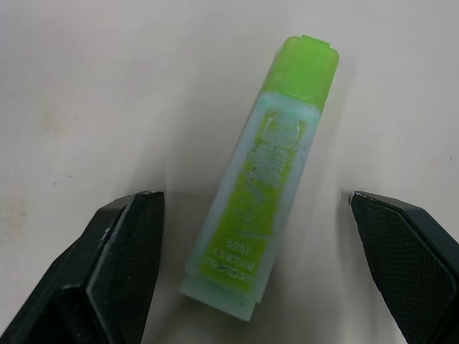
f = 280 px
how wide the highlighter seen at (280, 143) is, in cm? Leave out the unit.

2.3

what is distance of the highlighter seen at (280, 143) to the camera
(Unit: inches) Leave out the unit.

3.7

